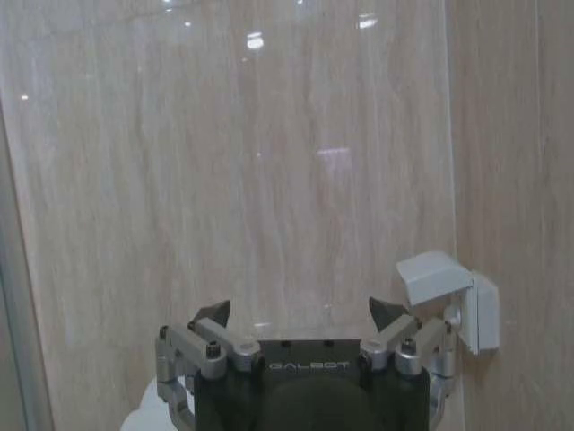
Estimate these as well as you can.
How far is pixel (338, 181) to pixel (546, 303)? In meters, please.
~0.380 m
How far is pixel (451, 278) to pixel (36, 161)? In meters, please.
~0.941 m
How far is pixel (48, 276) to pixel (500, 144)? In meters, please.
~1.002 m
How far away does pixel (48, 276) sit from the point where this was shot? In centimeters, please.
~72.8 cm
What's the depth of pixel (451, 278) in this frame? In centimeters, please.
~50.5 cm
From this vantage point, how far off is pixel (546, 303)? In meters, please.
~0.389 m
